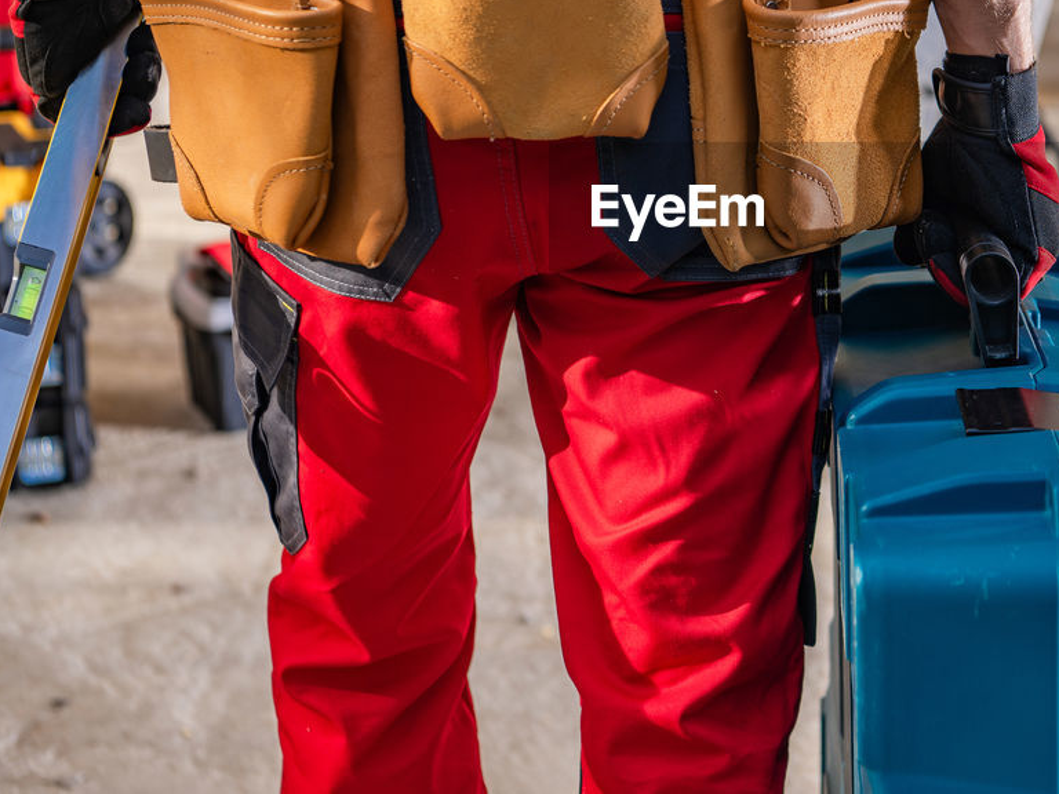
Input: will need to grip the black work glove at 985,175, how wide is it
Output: 0.09 m
